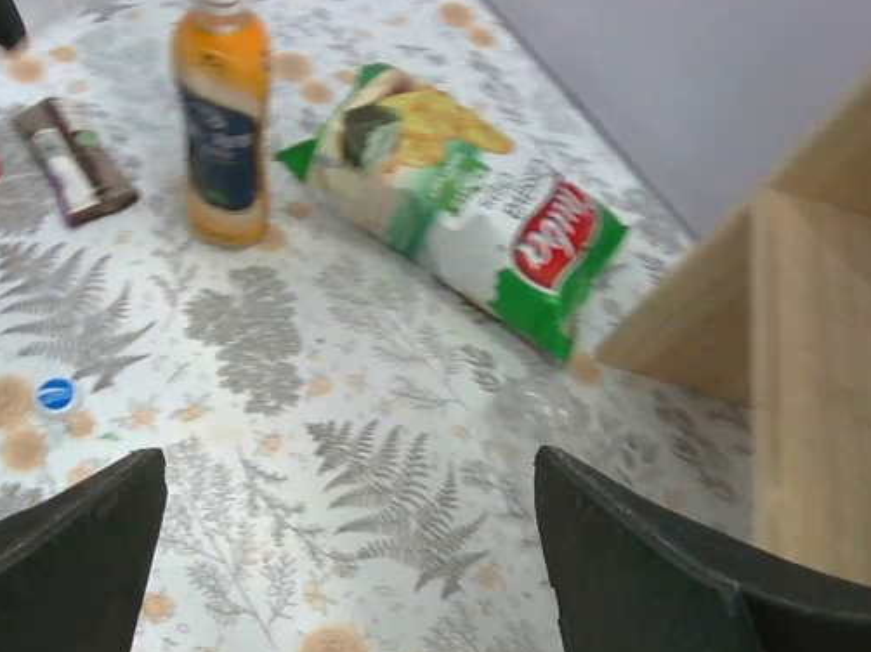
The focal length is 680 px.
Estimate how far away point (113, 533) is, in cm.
11.8
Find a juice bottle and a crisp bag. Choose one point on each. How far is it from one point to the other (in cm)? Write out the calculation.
Juice bottle: pixel (221, 40), depth ≈ 39.5 cm
Crisp bag: pixel (410, 162), depth ≈ 49.4 cm
Offset in the image plane ≈ 12.5 cm
Depth offset = 49.4 − 39.5 = 9.9 cm
Distance = √(offset in the image plane² + depth offset²) = √(12.5² + 9.9²) = 15.9 cm
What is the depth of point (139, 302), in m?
0.526
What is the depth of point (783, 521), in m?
0.280
